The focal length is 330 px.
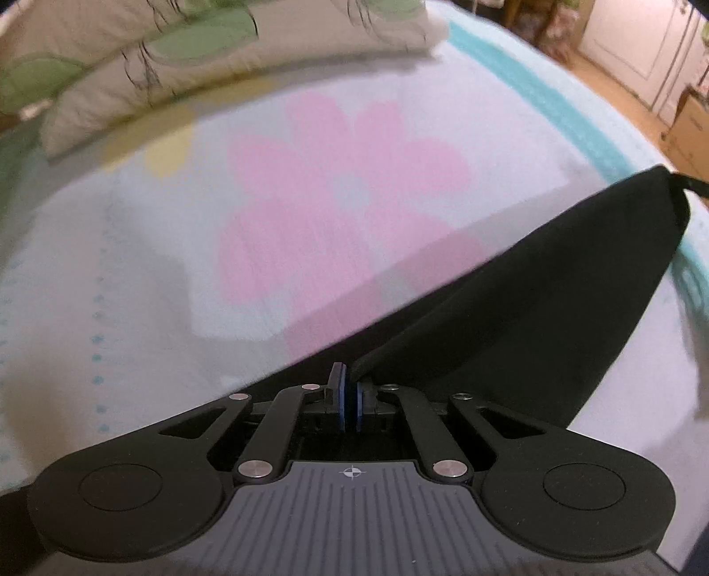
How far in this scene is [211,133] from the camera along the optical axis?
234 mm

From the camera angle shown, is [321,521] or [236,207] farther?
[236,207]

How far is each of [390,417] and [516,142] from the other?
26.3cm

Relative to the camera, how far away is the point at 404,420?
83 millimetres

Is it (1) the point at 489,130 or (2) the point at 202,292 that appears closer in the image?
(2) the point at 202,292

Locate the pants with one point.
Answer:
[531,319]

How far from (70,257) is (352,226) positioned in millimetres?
206

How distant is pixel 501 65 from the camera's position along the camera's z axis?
335 mm

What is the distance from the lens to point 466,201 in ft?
0.656

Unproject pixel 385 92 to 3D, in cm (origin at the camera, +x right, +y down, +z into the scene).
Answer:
(3.3, -19.4, 26.6)

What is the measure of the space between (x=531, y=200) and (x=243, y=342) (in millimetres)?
211

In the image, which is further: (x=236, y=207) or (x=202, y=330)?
(x=236, y=207)

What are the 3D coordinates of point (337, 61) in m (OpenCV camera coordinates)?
(-0.015, -0.267, 0.302)

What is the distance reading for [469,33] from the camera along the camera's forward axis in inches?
15.87

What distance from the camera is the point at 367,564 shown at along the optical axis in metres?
0.039

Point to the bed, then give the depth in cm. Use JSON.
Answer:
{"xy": [133, 288], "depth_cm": 16.4}

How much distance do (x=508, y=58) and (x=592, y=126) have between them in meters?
0.178

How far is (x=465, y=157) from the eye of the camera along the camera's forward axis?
22.2cm

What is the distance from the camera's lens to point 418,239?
0.184m
